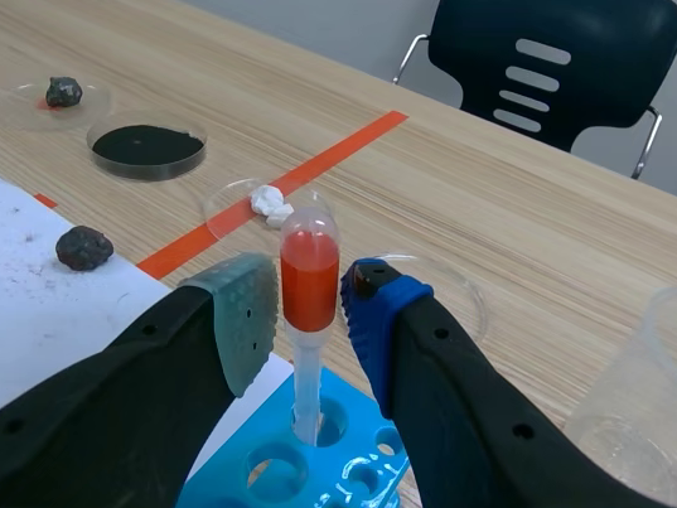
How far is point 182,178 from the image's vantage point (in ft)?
1.236

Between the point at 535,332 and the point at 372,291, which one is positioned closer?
the point at 372,291

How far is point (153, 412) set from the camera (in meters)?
0.081

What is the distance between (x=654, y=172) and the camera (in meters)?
1.425

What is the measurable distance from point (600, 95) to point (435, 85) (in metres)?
0.365

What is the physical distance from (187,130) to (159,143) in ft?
0.106

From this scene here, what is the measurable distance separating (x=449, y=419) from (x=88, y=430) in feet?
0.165

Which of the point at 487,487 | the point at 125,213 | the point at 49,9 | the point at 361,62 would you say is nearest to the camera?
the point at 487,487

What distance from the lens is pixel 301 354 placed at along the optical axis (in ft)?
0.394

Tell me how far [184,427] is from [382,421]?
0.088 meters

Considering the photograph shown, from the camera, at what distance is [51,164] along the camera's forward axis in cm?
36.9

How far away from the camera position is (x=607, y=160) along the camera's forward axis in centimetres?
111.6

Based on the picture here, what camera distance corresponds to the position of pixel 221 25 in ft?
2.065

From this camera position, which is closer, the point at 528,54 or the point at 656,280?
the point at 656,280

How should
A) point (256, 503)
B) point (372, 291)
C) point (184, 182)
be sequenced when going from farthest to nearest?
point (184, 182)
point (256, 503)
point (372, 291)

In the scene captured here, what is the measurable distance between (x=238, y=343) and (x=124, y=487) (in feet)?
0.128

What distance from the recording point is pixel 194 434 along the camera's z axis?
0.310ft

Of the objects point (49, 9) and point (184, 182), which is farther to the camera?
point (49, 9)

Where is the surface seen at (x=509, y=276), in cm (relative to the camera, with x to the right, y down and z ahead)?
(11.9, 1.6, 33.7)

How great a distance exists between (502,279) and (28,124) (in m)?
0.390

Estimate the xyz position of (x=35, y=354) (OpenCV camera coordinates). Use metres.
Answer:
(-0.151, 0.050, 0.248)

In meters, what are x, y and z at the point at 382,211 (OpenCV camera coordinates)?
(0.034, -0.033, 0.377)

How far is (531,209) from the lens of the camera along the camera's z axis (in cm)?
40.4
